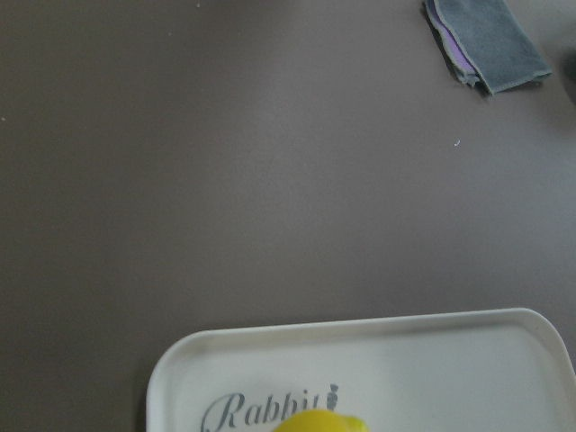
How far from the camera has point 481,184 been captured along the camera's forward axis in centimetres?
38.5

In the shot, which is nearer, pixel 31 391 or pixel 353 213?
pixel 31 391

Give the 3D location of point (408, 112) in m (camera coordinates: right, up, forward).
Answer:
(0.112, 0.099, 0.393)

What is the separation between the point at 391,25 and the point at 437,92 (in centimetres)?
8.9

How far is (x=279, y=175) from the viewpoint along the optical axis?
32.4 cm

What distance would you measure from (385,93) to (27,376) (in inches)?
13.89

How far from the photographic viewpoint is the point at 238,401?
25.0 centimetres

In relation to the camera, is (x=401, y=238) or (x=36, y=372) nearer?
(x=36, y=372)

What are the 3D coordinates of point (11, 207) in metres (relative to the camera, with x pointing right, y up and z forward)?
(-0.170, 0.007, 0.256)

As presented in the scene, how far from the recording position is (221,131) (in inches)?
12.73

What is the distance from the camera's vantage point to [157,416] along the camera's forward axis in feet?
0.753

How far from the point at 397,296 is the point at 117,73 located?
26.9cm

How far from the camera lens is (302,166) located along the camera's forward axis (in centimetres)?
33.3

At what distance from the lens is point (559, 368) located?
323 millimetres

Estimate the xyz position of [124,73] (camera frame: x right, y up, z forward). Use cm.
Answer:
(-12.5, 11.0, 31.8)

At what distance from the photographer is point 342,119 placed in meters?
0.366

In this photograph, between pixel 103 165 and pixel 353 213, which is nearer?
pixel 103 165

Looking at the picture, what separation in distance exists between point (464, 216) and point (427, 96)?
128 mm

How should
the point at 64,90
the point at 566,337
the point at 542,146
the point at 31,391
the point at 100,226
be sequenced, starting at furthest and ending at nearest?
the point at 542,146 → the point at 566,337 → the point at 64,90 → the point at 100,226 → the point at 31,391

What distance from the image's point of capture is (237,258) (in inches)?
11.30

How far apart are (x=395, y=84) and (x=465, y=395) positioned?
278 millimetres

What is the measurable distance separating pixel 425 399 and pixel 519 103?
1.107ft

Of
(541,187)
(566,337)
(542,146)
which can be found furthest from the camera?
(542,146)
